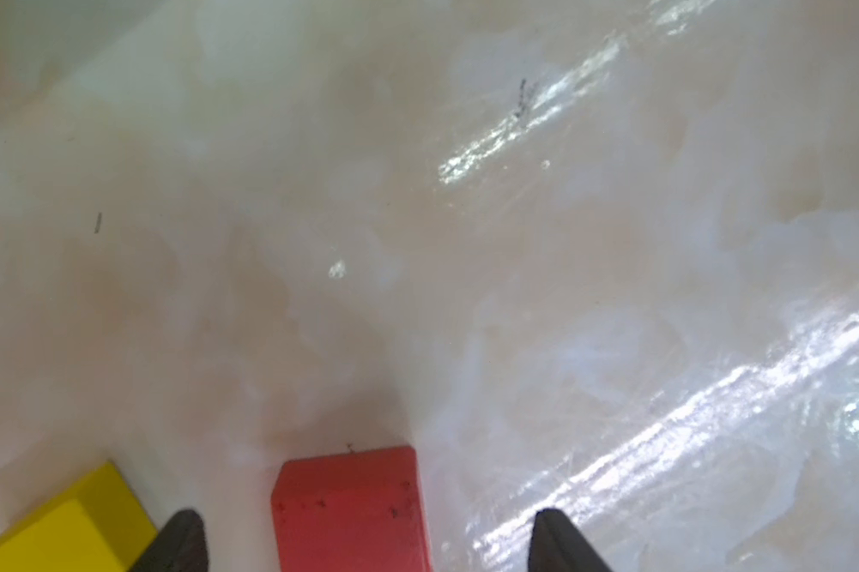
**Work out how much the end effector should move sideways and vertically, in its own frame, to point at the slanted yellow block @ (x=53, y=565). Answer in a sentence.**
To line the gripper up with the slanted yellow block @ (x=53, y=565) in its own frame, it should move 65 mm left and 25 mm down.

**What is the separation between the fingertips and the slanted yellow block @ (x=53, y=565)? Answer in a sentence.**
The distance from the fingertips to the slanted yellow block @ (x=53, y=565) is 71 mm.

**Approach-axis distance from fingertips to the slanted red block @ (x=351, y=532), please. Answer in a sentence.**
The along-axis distance from the fingertips to the slanted red block @ (x=351, y=532) works out to 13 mm.

